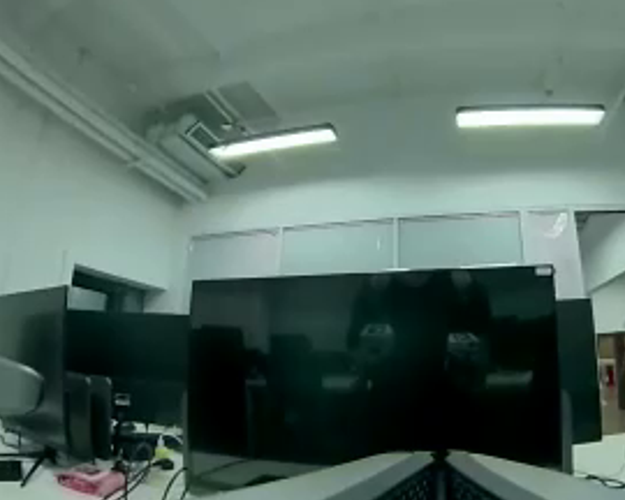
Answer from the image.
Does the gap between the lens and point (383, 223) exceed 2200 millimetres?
Yes.
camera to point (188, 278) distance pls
406.7 centimetres.
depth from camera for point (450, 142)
319.3 centimetres.
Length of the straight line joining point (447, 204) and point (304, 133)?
140.5 centimetres.
